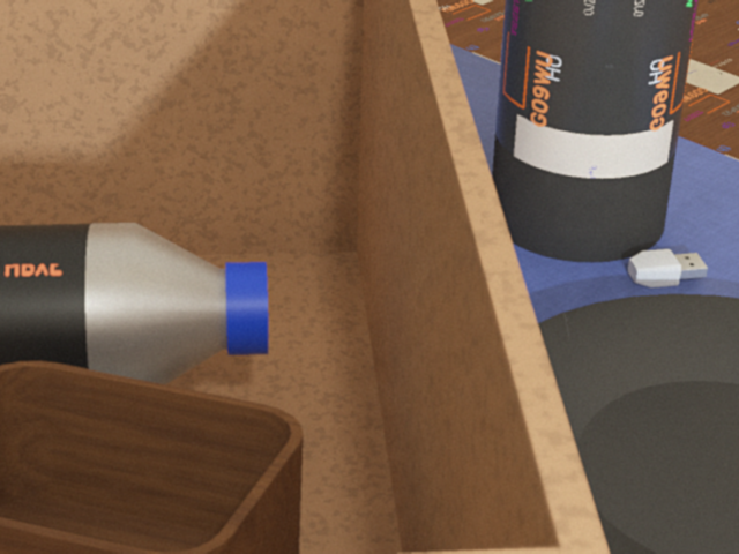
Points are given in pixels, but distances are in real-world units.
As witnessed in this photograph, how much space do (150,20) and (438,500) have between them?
0.258m

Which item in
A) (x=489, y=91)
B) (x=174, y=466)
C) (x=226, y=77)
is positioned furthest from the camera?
(x=489, y=91)

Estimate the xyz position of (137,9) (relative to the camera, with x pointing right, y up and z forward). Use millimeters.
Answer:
(-86, 99, 581)

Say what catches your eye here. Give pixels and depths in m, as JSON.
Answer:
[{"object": "plug", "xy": [665, 268], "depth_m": 0.628}, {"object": "bottle", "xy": [54, 305], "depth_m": 0.472}]

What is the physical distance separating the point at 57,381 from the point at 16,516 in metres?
0.042

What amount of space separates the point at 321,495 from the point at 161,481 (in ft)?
0.262

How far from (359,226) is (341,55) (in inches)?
2.82

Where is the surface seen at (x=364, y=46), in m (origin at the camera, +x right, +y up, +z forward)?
(-0.002, 0.087, 0.589)

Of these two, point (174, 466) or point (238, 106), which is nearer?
point (174, 466)

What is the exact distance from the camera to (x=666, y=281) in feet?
2.070

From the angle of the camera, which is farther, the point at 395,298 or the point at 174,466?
the point at 395,298

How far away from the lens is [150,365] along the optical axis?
0.483 meters

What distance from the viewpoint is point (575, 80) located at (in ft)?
1.990

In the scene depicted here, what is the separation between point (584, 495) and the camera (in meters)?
0.260

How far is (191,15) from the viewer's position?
1.915 ft

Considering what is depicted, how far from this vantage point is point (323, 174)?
0.624 m

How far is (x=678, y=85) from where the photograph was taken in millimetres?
623

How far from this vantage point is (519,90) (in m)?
0.626
